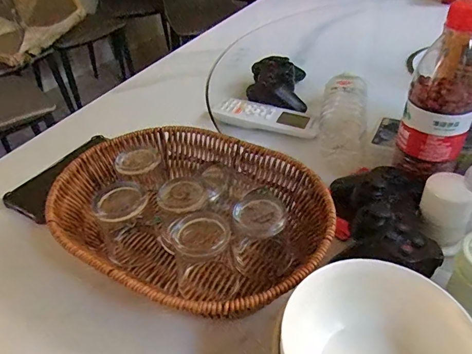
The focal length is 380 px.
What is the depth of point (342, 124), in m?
0.49
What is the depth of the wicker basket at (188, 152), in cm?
37.6
